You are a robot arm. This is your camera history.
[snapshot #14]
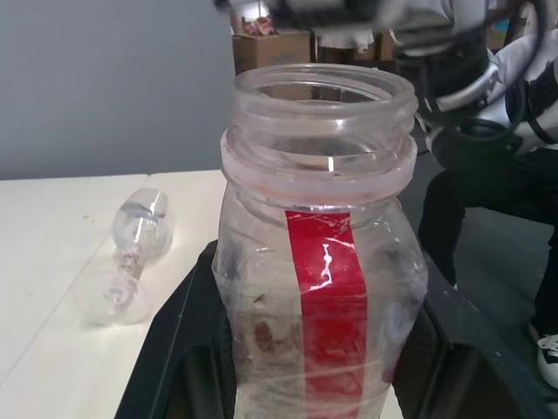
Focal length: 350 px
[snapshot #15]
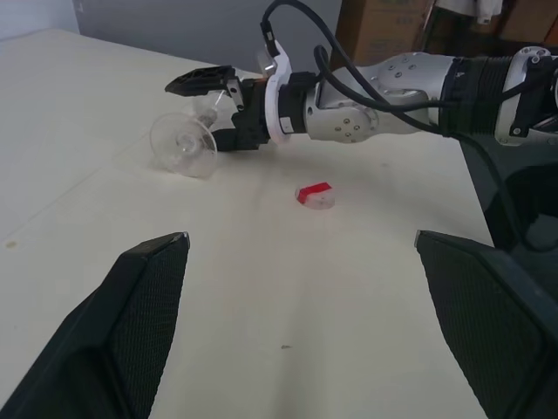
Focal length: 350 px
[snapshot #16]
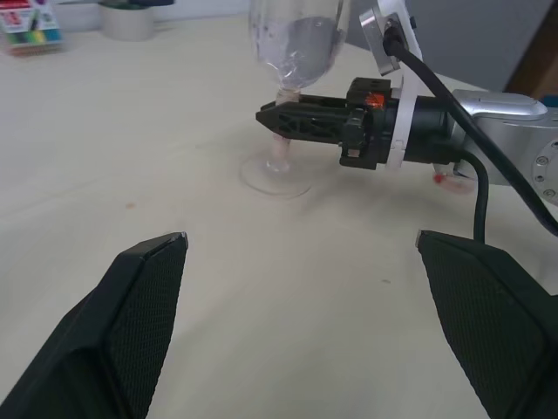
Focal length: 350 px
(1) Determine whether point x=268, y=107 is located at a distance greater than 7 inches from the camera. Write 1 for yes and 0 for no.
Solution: 1
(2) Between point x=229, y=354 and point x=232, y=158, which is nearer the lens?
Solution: point x=229, y=354
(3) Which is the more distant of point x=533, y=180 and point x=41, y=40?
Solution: point x=41, y=40
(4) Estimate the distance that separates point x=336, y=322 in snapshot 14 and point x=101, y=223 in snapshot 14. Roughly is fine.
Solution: 19 inches
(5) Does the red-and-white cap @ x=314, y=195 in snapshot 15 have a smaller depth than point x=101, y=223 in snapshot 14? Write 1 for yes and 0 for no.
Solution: 1
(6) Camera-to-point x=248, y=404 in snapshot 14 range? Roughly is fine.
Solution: 3 inches
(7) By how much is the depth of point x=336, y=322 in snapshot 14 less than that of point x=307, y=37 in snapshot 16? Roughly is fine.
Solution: 6 inches
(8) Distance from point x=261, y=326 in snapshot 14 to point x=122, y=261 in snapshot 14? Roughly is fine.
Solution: 13 inches
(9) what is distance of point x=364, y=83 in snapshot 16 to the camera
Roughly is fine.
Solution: 10 inches
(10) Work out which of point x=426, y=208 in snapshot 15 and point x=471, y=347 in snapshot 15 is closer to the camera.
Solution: point x=471, y=347 in snapshot 15
